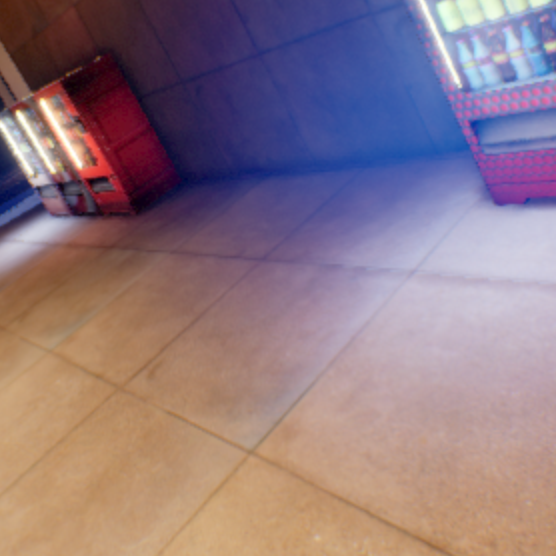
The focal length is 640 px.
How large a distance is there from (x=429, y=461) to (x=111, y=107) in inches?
257

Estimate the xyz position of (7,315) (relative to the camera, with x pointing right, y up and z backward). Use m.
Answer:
(-3.16, -0.41, -7.28)

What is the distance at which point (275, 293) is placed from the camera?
15.6 feet

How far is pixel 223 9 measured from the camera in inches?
238

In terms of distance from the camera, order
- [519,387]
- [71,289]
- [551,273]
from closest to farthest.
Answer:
[519,387]
[551,273]
[71,289]

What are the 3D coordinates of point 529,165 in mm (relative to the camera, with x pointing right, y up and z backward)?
(1487, 715, -4030)

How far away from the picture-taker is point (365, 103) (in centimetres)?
568

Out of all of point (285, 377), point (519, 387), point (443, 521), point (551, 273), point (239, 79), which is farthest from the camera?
point (239, 79)

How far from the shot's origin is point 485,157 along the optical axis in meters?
4.19

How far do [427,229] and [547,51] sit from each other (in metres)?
1.39

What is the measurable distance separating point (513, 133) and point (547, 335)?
4.48 feet

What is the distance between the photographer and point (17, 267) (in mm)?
9017

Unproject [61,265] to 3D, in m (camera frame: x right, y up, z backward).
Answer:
(-2.80, 0.18, -8.02)

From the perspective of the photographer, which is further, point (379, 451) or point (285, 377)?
point (285, 377)

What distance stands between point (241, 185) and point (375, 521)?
5040 mm

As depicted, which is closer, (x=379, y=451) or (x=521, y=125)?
(x=379, y=451)

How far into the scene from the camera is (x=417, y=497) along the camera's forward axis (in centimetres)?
282

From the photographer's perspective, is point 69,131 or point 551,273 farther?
point 69,131

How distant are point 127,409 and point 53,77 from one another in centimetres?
708

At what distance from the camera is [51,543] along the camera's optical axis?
11.7 feet

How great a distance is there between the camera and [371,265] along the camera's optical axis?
4.48 meters

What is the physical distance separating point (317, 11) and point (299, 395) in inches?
132

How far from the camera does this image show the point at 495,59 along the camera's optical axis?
385 centimetres
